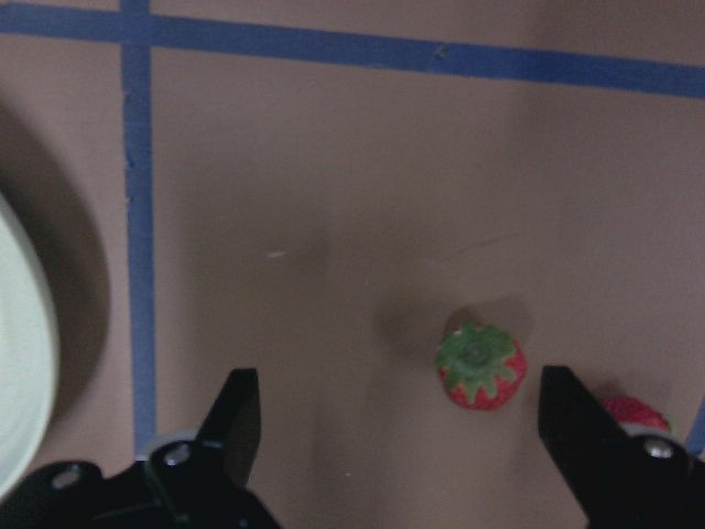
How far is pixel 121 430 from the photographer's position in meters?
0.220

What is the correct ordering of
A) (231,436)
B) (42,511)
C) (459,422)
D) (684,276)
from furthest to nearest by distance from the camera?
(459,422), (684,276), (231,436), (42,511)

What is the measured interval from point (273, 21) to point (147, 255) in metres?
0.095

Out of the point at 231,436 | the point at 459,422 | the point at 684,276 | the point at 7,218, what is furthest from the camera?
the point at 459,422

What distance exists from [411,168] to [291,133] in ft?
0.142

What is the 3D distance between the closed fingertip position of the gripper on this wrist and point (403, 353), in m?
0.049

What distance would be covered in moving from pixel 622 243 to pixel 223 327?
0.511ft

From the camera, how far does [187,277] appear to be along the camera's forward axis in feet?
0.641

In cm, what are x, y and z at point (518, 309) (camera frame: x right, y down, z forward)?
(6.1, 1.8, 20.1)

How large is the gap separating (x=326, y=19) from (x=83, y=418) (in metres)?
0.186

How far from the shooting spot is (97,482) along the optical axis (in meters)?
0.098

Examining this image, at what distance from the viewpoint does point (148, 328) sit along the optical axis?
20.3 cm

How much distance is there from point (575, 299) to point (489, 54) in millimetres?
97

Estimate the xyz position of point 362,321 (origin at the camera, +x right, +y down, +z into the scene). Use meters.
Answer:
(0.001, 0.023, 0.202)

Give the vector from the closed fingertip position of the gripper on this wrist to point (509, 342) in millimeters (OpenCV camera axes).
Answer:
(42, -10, 26)

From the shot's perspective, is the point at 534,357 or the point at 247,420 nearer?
the point at 247,420

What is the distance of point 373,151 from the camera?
17.9 centimetres

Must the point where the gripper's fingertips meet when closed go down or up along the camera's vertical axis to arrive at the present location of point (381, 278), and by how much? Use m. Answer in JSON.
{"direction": "up", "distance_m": 0.033}

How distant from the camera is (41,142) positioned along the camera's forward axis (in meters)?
0.178

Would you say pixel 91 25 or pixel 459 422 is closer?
pixel 91 25

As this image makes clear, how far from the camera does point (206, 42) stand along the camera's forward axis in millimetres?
167

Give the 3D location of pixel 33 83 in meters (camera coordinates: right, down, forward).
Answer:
(-0.109, -0.060, 0.171)

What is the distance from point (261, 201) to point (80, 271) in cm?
7.5

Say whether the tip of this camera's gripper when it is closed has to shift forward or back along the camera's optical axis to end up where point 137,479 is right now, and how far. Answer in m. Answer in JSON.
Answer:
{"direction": "back", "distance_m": 0.057}

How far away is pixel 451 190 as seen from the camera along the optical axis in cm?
18.4

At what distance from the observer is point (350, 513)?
23.6cm

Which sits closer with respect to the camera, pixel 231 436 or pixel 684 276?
pixel 231 436
